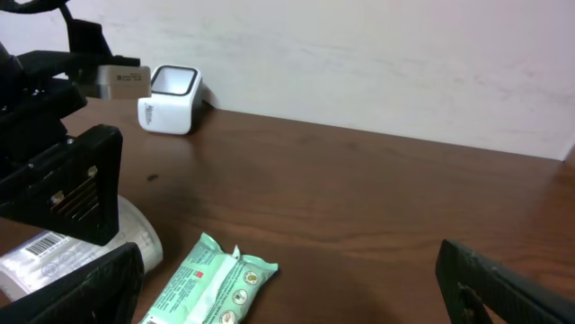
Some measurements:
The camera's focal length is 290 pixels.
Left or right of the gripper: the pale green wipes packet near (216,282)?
Left

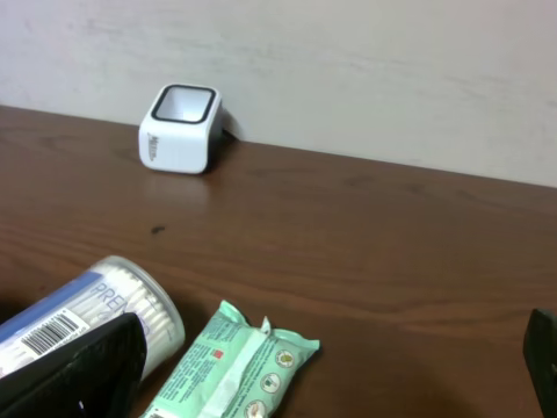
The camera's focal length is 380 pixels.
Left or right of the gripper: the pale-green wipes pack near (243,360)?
Left

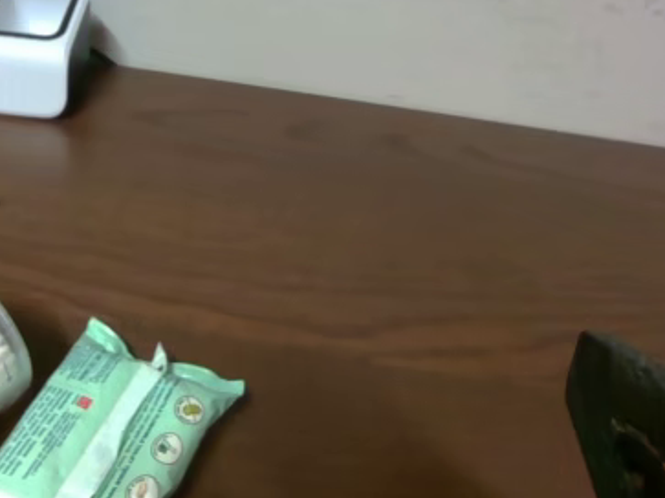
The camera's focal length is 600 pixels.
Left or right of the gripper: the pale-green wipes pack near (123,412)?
Left

